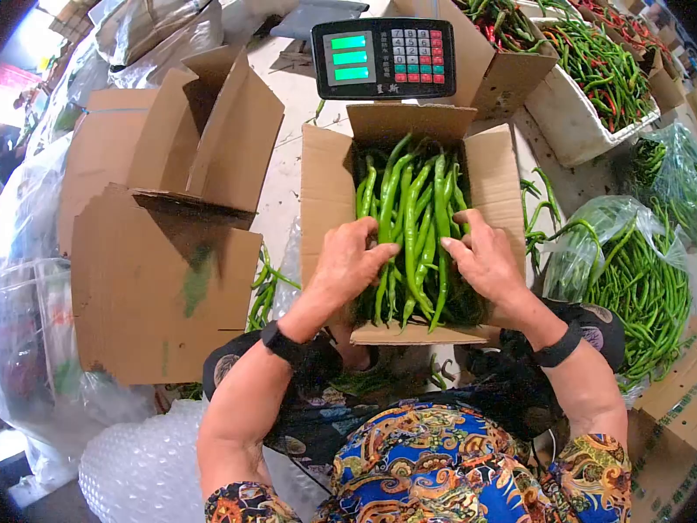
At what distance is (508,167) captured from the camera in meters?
0.30

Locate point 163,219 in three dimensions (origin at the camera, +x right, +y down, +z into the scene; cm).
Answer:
(-44.4, -10.3, 52.7)

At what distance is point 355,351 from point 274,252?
0.35 m

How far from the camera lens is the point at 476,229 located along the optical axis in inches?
11.23

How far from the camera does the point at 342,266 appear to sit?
275 millimetres

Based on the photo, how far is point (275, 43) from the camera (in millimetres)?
735

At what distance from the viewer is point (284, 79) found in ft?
2.45

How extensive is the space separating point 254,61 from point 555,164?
3.562 feet

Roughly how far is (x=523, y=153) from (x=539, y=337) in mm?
659

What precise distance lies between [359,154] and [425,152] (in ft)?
0.34

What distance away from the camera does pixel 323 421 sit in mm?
362

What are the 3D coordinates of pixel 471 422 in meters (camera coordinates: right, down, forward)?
(0.184, 0.241, 0.316)

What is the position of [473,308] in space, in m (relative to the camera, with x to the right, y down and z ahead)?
(0.176, 0.066, 0.343)

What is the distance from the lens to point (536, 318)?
0.731 ft

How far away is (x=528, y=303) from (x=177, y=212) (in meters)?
0.70

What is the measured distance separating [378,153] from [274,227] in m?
0.44

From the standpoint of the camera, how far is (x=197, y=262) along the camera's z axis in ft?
1.95

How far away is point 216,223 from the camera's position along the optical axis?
0.62 metres
